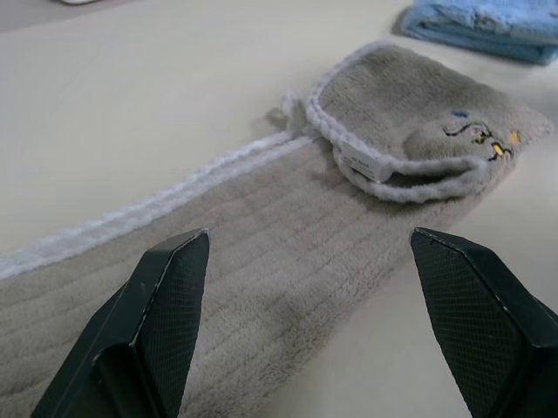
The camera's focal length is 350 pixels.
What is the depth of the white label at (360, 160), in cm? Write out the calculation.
Physical span ≈ 3.2 cm
Edges: (342, 149), (388, 178)
Span in pixels = √((388 − 342)² + (178 − 149)²) = 54 px
Depth = focal length × physical span ÷ span in pixels = 350 × 3.2 ÷ 54 = 20.7 cm
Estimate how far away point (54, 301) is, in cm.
13.7
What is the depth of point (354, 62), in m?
0.238
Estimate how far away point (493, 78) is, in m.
0.314
